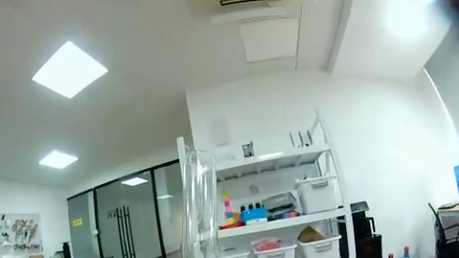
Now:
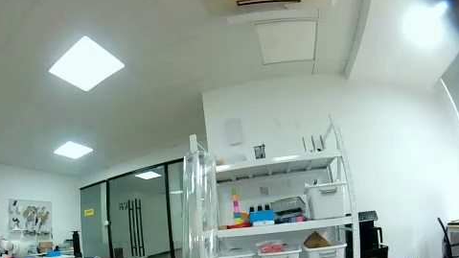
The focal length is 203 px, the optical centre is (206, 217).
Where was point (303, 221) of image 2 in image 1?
[295, 216]
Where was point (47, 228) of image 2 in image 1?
[37, 241]
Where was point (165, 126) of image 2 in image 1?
[149, 130]
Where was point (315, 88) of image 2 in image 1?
[299, 84]
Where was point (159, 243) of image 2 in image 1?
[150, 249]
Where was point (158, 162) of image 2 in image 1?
[145, 167]
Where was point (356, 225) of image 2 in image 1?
[349, 217]
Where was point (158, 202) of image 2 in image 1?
[146, 208]
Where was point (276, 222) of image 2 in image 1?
[269, 219]
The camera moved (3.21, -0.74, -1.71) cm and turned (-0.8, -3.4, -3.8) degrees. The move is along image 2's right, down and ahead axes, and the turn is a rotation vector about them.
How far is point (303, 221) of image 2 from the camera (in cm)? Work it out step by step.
Match in image 1: (295, 216)
Lens distortion: too large to triangulate
Depth ≈ 129.2 cm
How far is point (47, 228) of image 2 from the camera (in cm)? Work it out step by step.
Match in image 1: (37, 241)
Lens distortion: too large to triangulate
Depth ≈ 362.1 cm
